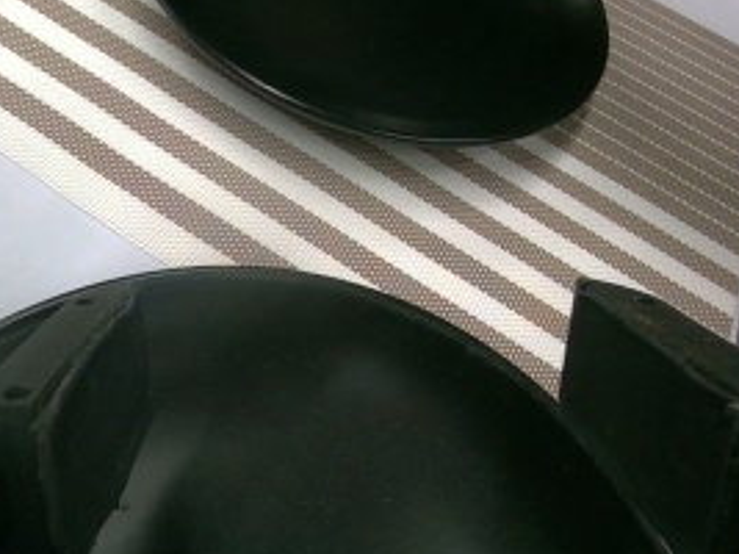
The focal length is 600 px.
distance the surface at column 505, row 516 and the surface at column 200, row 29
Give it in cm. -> about 18.7 centimetres
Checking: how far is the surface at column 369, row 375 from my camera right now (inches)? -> about 6.4 inches
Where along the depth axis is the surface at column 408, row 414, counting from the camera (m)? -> about 0.163 metres
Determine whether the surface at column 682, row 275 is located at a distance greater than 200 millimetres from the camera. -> yes
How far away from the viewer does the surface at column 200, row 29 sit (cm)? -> about 21.2 centimetres
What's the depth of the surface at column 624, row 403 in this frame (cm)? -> about 9.1 centimetres
